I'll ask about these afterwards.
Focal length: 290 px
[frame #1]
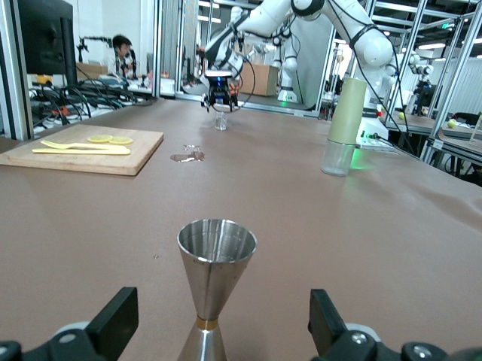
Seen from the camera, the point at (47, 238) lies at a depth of 33.9 centimeters.
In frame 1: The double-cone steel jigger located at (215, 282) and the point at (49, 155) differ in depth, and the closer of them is the double-cone steel jigger located at (215, 282).
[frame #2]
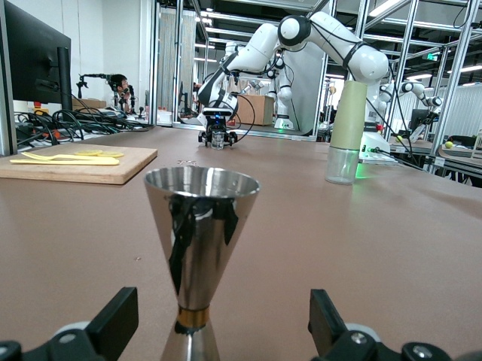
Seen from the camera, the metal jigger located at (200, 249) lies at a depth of 10.8 centimeters.
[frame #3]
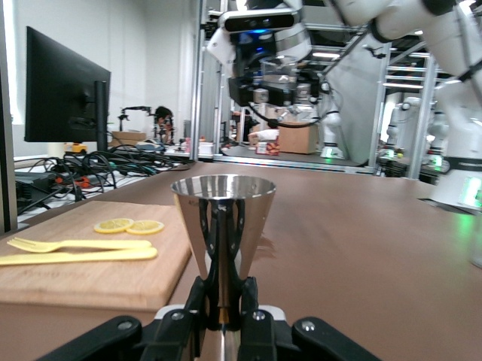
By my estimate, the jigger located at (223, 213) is 10.9 centimeters from the camera.
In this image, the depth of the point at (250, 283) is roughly 15.2 centimeters.
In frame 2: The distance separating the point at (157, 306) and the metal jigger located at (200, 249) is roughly 13.1 centimeters.
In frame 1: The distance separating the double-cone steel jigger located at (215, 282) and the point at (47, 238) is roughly 27.9 centimeters.
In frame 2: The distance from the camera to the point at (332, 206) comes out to 50.0 centimeters.
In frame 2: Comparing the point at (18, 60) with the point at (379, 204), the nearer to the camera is the point at (379, 204).
